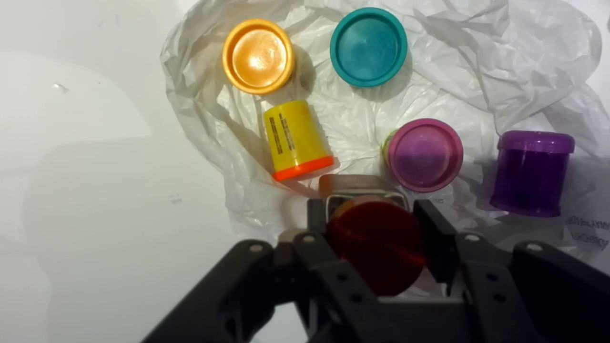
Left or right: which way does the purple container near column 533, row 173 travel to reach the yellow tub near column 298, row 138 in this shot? left
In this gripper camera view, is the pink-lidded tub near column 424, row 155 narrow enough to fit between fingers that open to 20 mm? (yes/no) no
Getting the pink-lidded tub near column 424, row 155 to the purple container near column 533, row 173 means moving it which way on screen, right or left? right
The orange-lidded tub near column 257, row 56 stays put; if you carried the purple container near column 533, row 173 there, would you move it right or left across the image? left
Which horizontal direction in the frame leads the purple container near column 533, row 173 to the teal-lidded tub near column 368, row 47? left
